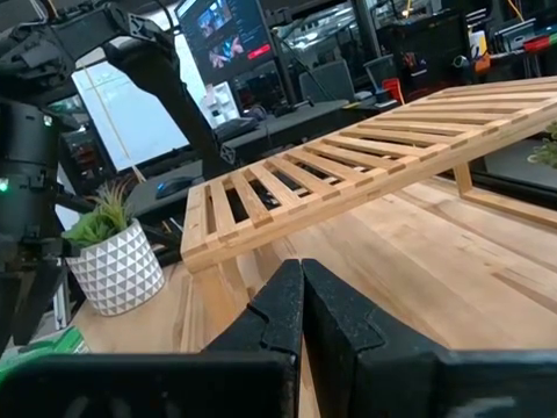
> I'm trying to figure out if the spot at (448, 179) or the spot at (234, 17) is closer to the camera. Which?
the spot at (448, 179)
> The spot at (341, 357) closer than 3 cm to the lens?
no
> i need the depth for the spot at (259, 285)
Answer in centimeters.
55.2 cm
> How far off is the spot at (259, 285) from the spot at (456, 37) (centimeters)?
227.3 cm
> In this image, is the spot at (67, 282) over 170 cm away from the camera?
no
